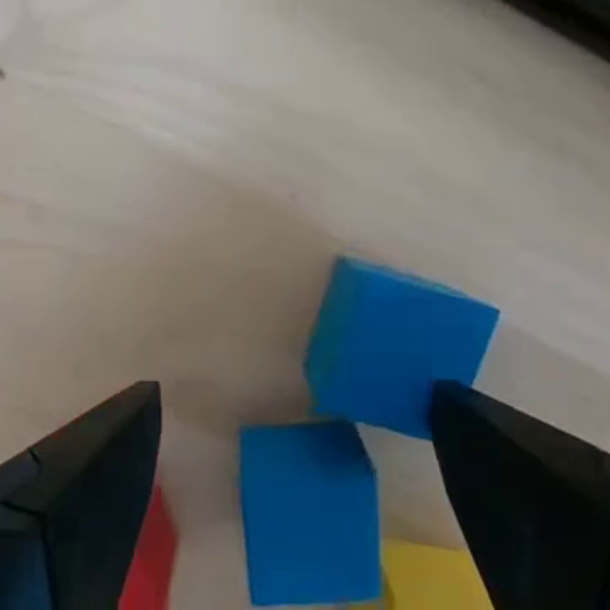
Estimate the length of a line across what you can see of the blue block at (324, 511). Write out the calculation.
Actual span ≈ 2.8 cm
Edge pixels: (244, 518), (377, 508)
Span in pixels = √((377 - 244)² + (518 - 508)²) = 133 px
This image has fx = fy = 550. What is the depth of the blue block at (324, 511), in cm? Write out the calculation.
Depth = focal length · actual span / span in pixels = 550 · 2.8 / 133 = 11.6 cm
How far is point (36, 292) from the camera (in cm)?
13.8
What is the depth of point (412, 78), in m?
0.126
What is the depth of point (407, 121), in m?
0.128
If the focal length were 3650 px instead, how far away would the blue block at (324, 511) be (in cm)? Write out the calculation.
Depth = focal length · actual span / span in pixels = 3650 · 2.8 / 133 = 76.8 cm
